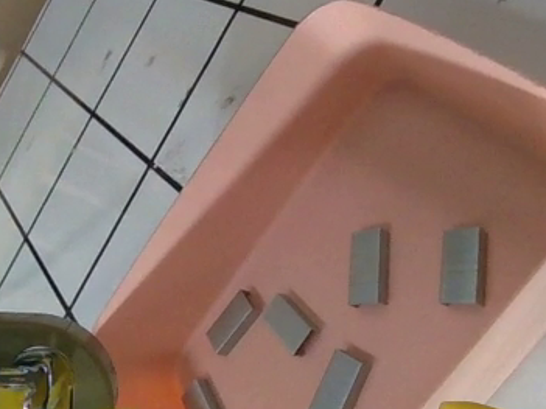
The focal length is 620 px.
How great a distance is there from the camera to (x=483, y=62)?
0.555ft

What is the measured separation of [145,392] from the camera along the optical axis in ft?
0.836

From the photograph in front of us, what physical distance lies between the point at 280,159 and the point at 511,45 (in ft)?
0.313

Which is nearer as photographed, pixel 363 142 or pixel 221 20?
pixel 363 142

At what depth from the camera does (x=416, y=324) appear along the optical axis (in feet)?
0.660

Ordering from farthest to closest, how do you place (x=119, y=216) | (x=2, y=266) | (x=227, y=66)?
(x=2, y=266) → (x=119, y=216) → (x=227, y=66)

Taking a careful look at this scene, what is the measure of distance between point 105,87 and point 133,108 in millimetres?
51

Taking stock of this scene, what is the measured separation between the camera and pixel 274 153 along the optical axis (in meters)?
0.249

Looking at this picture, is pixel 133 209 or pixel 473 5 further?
pixel 133 209

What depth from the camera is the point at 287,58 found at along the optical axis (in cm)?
22.9

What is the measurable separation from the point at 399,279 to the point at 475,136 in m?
0.055

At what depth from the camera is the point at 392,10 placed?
25.9 cm

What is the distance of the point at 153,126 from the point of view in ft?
1.189

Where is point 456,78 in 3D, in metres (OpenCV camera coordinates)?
(0.059, -0.040, 0.197)

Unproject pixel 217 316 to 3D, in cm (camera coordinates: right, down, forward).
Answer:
(-2.4, 4.9, 26.7)

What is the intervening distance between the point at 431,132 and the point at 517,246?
0.055m

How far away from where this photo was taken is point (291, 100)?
23.9cm
